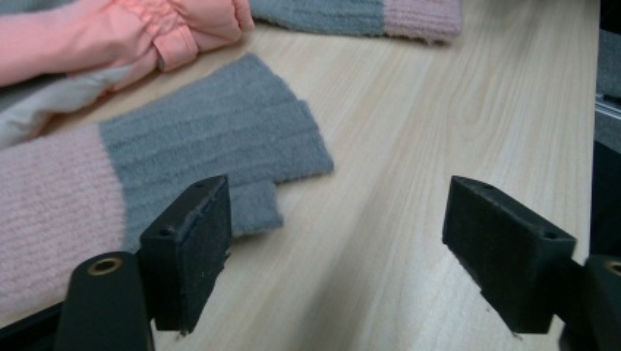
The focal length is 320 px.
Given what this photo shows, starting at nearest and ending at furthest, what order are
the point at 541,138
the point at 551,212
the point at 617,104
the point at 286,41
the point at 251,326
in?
the point at 251,326 → the point at 551,212 → the point at 541,138 → the point at 286,41 → the point at 617,104

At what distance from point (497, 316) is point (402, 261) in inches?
1.75

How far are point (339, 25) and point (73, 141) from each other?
0.18 metres

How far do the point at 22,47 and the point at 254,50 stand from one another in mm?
118

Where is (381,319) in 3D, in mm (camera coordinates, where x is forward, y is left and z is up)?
(130, -30, -60)

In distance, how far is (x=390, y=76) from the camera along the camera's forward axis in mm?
205

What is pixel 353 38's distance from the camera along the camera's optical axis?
0.22m

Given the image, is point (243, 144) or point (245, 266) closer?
point (245, 266)

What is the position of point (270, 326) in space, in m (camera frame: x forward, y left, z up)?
(0.126, 0.015, -0.061)

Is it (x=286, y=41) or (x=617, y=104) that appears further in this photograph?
(x=617, y=104)

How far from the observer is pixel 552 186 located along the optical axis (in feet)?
0.55

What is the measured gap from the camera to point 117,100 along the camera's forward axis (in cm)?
18.1

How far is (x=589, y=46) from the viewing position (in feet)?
0.77

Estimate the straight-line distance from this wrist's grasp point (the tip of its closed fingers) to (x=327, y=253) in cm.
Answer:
4.2

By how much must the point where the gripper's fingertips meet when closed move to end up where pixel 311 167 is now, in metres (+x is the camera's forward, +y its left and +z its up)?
(0.052, 0.010, 0.010)

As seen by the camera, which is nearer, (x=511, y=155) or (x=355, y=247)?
(x=355, y=247)

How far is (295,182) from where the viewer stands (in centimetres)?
16.1

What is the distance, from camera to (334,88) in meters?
0.20

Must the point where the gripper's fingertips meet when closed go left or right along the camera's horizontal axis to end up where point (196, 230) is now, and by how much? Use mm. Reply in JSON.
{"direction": "left", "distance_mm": 36}

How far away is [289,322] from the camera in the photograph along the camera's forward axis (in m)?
0.13

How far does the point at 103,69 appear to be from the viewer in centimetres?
16.1

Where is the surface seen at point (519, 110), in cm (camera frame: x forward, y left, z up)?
(19.7, -13.1, 4.0)

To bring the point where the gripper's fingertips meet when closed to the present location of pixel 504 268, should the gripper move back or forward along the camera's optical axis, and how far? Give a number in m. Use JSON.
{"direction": "back", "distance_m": 0.037}

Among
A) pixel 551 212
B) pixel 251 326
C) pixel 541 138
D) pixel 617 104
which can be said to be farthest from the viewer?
pixel 617 104

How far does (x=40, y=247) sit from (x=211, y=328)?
0.276 ft

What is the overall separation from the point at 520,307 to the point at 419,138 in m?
0.12

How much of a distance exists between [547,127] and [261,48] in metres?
0.19
